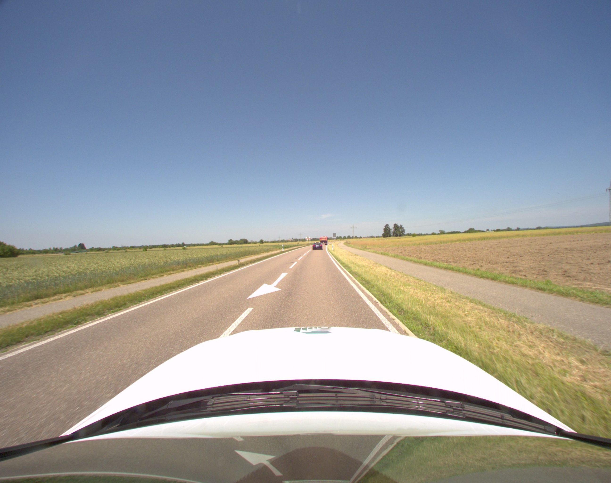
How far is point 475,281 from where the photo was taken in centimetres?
945

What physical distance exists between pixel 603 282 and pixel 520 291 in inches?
175

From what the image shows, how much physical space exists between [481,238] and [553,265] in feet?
155

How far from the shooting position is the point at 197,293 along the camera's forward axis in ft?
22.5

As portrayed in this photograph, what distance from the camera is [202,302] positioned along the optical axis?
19.1ft

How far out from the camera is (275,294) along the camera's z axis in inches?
261

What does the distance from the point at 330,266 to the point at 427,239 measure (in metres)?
57.9

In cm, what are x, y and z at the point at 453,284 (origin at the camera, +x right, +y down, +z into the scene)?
(565, 170, 897)

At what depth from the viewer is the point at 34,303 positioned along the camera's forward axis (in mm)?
8597

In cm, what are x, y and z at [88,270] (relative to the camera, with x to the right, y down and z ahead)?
(-1172, 157, 1213)

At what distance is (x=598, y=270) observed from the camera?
10.9 meters

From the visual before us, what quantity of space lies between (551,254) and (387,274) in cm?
1821

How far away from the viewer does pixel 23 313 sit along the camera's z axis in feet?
24.7

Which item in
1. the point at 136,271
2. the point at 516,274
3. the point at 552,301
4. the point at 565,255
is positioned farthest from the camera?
the point at 565,255

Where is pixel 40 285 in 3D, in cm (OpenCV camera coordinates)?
(-1161, 194, 985)

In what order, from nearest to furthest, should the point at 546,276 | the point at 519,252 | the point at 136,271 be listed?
the point at 546,276, the point at 136,271, the point at 519,252

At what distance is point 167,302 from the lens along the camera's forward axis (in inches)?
232

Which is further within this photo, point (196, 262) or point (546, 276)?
point (196, 262)

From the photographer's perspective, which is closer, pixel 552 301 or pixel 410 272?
pixel 552 301

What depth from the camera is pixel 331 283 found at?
825 cm

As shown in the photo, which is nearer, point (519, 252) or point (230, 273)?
point (230, 273)

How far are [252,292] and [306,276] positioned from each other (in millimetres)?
3361

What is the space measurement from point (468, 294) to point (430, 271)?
5.71 m
